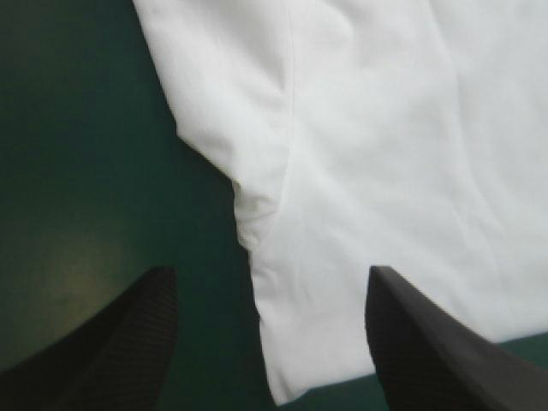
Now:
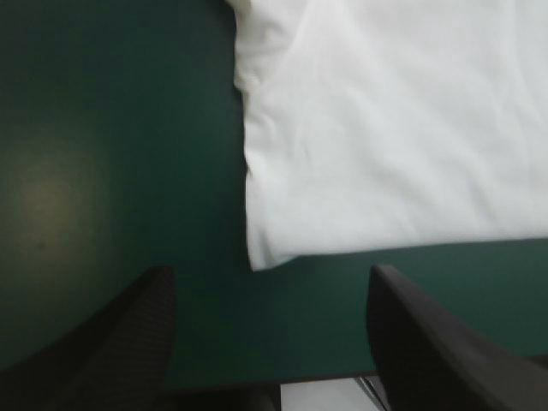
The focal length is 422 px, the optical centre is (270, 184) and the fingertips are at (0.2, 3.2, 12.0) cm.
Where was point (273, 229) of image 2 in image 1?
[288, 367]
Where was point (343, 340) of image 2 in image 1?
out of view
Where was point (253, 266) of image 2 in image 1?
[276, 403]
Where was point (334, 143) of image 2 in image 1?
[327, 280]
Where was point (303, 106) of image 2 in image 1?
[297, 254]
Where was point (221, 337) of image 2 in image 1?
out of view
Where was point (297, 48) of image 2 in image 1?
[284, 208]
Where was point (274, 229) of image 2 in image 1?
[289, 368]
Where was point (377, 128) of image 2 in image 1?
[362, 260]
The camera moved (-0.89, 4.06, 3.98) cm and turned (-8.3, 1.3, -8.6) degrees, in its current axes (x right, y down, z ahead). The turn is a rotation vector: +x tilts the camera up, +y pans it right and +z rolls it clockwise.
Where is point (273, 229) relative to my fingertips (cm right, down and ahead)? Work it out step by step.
In image 1: (288, 367)
Lens distortion: small
Without the rotation = (288, 367) rotated by (8.3, -1.3, 8.6) degrees = (256, 298)
Shift in y = 298 - 229 = 69 px
Pixels from centre = 298 - 184 = 114 px
Depth = (focal length * move down - pixels from centre * move ahead) / shift = (422 * 4.06 - 114 * 3.98) / 69 = (1713.32 - 453.72) / 69 = 1259.6 / 69 = 18.3 cm
Right of the camera = (x - centre x) * depth / focal length = (273 - 270) * 18.3 / 422 = 0.1 cm
Down from the camera = (y - centre y) * depth / focal length = (229 - 184) * 18.3 / 422 = 2.0 cm
From the fingertips = (right, down, depth) - fingertips = (0.1, 2.0, 18.3) - (0.2, 3.2, 12.0) = (-0.1, -1.2, 6.3) cm
Between the fingers? no
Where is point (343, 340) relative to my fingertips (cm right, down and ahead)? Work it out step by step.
In image 1: out of view, so can't triangulate
Estimated depth: about 19.7 cm
Right of the camera = (x - centre x) * depth / focal length = (343 - 270) * 19.7 / 422 = 3.4 cm
Down from the camera = (y - centre y) * depth / focal length = (340 - 184) * 19.7 / 422 = 7.3 cm
From the fingertips = (right, down, depth) - fingertips = (3.4, 7.3, 19.7) - (0.2, 3.2, 12.0) = (3.2, 4.1, 7.7) cm
Between the fingers? no
